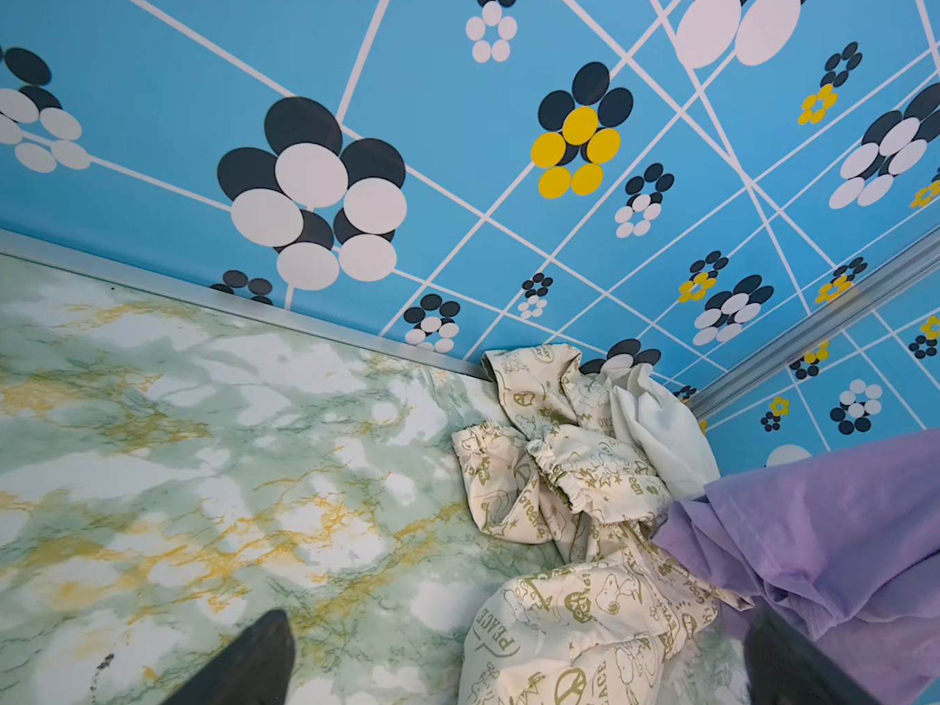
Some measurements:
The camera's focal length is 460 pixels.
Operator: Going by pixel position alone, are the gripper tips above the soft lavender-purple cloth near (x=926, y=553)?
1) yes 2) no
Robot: 2)
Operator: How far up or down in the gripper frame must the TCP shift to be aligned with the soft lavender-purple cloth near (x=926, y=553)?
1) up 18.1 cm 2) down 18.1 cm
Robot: 2)
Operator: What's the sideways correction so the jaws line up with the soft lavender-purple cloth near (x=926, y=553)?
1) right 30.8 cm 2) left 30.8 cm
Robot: 1)
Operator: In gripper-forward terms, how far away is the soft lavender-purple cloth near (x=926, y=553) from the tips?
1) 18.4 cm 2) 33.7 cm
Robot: 1)
